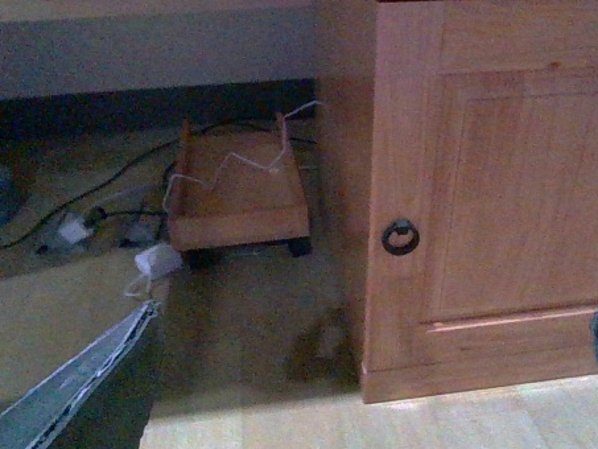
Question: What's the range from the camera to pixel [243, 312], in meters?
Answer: 0.926m

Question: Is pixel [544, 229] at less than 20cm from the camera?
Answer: No

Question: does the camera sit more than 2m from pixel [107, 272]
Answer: No

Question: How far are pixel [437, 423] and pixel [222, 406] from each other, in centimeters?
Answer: 30.1cm

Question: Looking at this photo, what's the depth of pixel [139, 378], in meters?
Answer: 0.092m

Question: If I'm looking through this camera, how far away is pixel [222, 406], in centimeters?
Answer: 76.3cm

